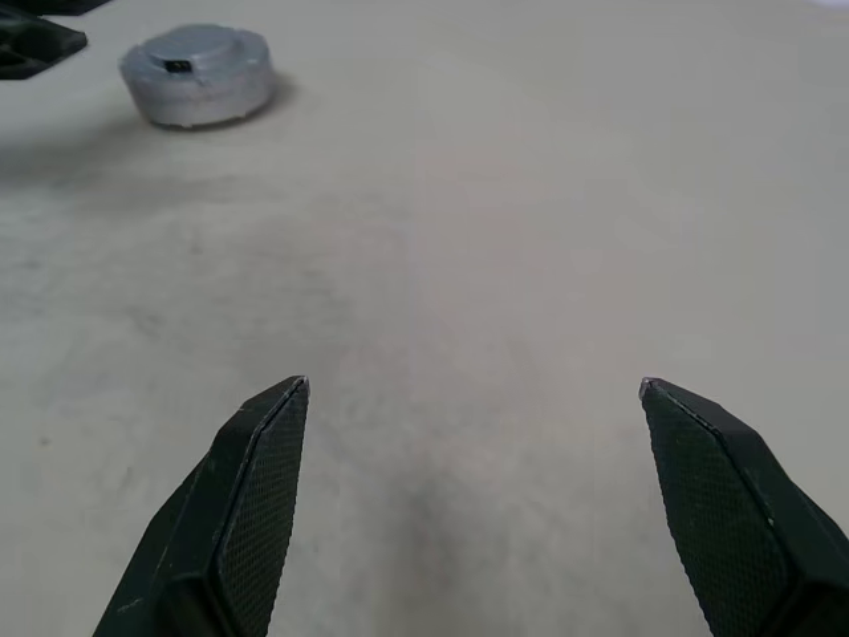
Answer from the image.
Question: 19 centimetres wide hole, the motor housing @ (x=200, y=73) pass or not
Return a boolean.
Answer: true

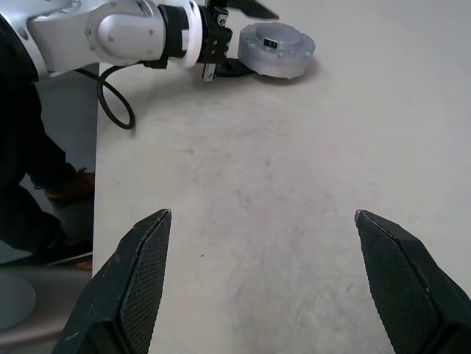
Question: 20 centimetres wide hole, the closed motor housing @ (x=277, y=51) pass or not
Return a boolean.
Answer: true

